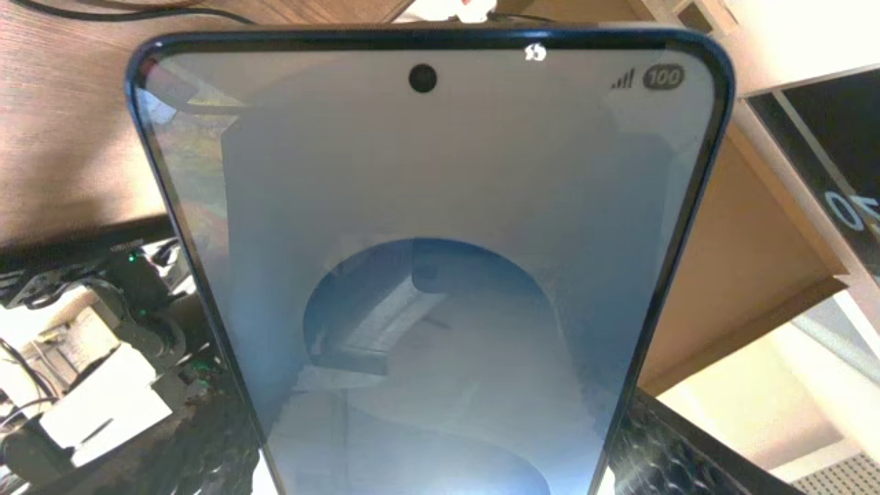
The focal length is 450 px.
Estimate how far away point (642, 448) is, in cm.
8.2
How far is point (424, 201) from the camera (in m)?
0.064
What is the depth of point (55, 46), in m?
0.254
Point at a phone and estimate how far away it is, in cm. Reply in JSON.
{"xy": [432, 183], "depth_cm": 6.3}
